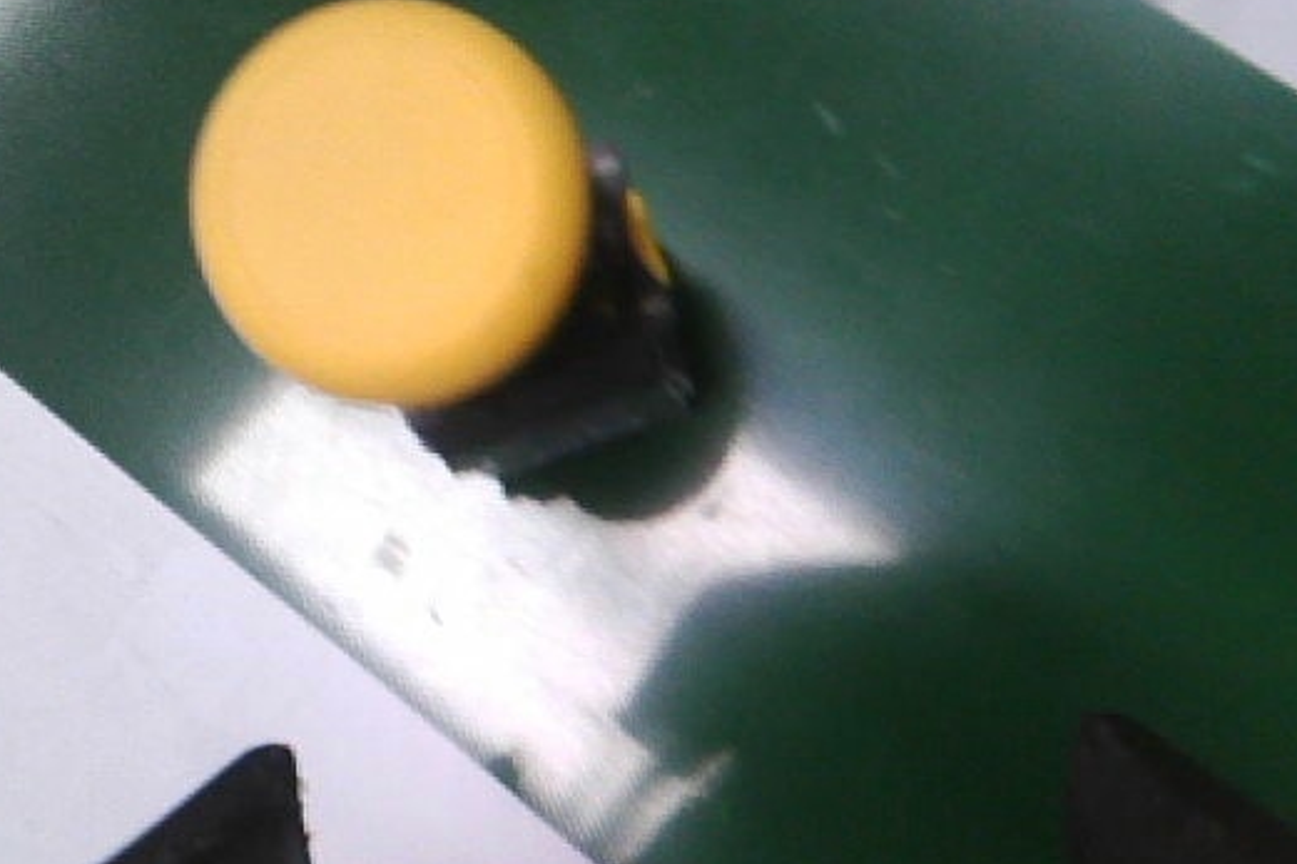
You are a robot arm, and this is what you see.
check: width of the yellow button < 7 centimeters? Answer: yes
Find the distance between the yellow button and the camera. [cm] Roughly is fine. Answer: 9
